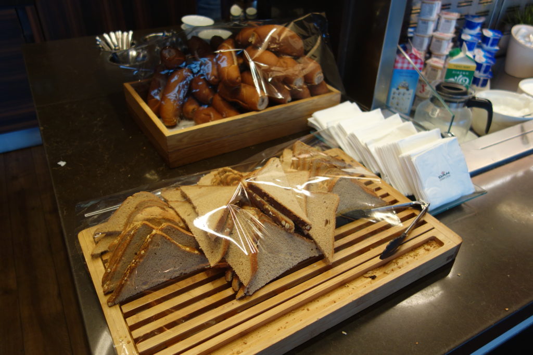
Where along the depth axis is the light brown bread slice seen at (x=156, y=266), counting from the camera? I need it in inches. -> The light brown bread slice seen at (x=156, y=266) appears at a camera distance of 29.7 in.
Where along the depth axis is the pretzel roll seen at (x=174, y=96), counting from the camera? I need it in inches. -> The pretzel roll seen at (x=174, y=96) appears at a camera distance of 40.6 in.
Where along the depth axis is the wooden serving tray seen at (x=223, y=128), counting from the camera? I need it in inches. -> The wooden serving tray seen at (x=223, y=128) appears at a camera distance of 39.9 in.
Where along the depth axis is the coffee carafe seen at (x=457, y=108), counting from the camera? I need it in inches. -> The coffee carafe seen at (x=457, y=108) appears at a camera distance of 40.5 in.
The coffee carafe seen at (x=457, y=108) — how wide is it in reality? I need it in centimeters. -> Edge to edge, the coffee carafe seen at (x=457, y=108) spans 15.1 cm.
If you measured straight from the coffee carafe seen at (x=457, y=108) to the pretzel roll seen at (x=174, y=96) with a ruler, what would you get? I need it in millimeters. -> A string stretched from the coffee carafe seen at (x=457, y=108) to the pretzel roll seen at (x=174, y=96) would measure 540 mm.
